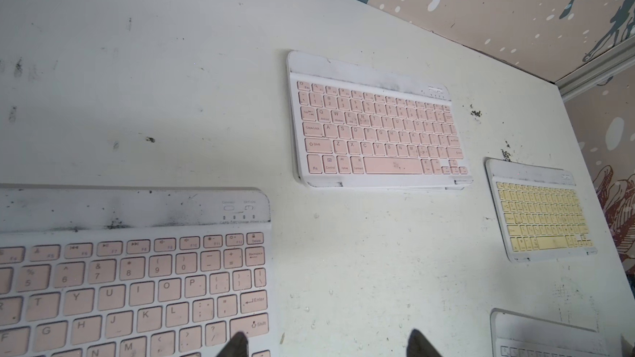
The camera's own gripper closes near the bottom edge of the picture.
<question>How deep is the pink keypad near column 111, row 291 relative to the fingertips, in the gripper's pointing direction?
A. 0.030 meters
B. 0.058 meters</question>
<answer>B. 0.058 meters</answer>
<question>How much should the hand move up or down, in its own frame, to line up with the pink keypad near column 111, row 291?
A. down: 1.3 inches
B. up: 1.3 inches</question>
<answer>A. down: 1.3 inches</answer>
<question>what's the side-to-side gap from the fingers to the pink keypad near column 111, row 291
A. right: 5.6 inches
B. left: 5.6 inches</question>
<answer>B. left: 5.6 inches</answer>
